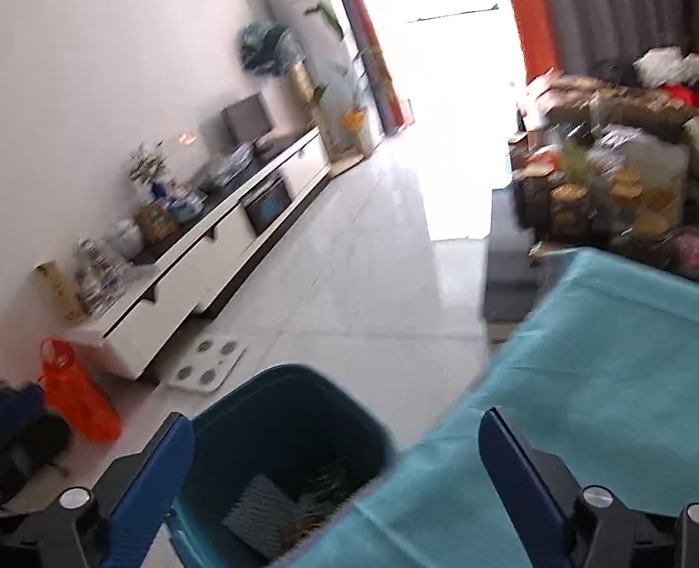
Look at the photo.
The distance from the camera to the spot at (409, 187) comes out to 2.48 metres.
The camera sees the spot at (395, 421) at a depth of 1.11 metres.
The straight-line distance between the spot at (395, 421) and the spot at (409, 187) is 1.72 metres.
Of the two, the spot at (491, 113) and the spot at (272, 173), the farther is the spot at (491, 113).
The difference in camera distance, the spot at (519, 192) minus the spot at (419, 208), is -1.18 metres.
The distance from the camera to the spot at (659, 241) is 0.67 metres.
